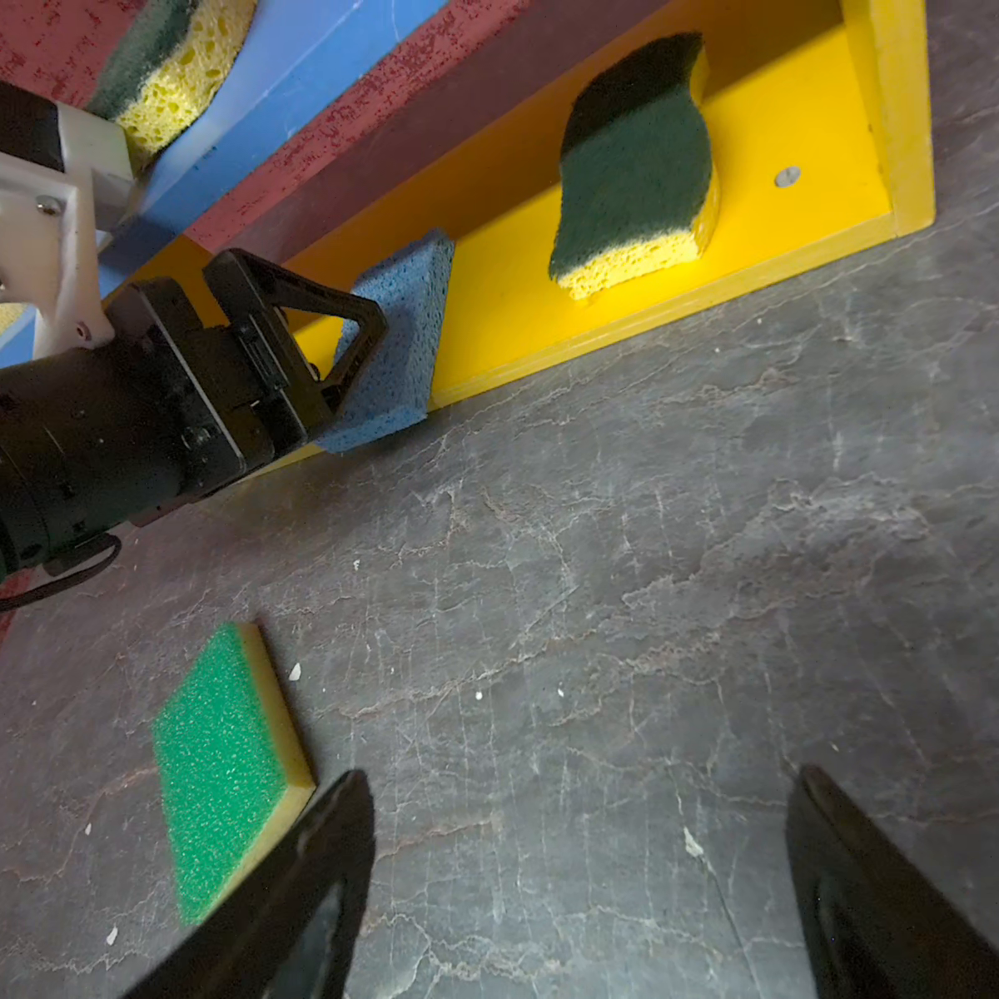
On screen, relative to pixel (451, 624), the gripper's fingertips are lower.
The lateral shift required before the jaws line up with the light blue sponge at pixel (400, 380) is 9 centimeters to the left.
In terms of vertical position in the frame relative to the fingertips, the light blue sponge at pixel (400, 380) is further up.
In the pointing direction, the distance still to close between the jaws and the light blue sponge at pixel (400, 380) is 22 centimeters.
